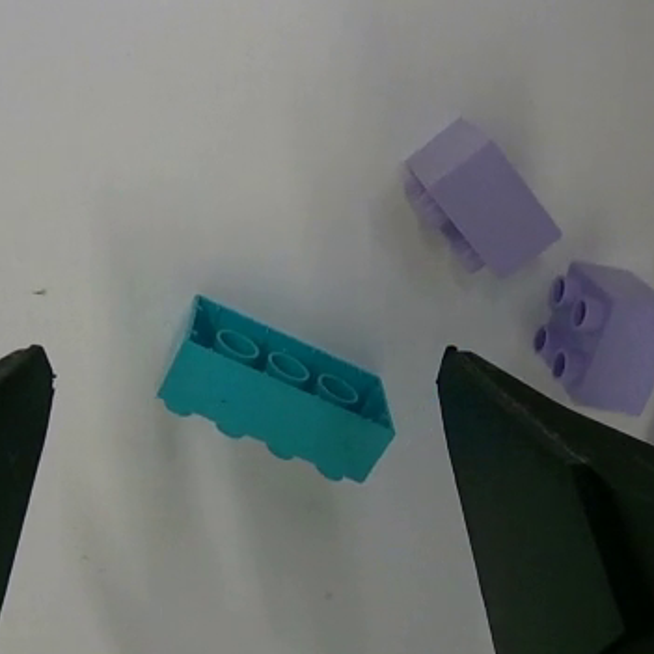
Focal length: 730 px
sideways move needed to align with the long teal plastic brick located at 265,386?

right by 0.4 centimetres

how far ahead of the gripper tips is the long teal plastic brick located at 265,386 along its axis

2.1 centimetres

